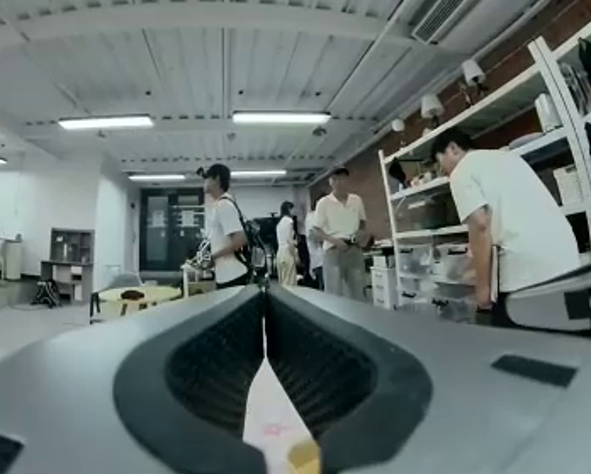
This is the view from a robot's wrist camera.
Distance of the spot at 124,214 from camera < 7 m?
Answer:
Yes.
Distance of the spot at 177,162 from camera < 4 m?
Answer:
No.
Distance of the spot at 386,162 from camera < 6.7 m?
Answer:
Yes.
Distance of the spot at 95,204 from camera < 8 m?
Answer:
Yes.
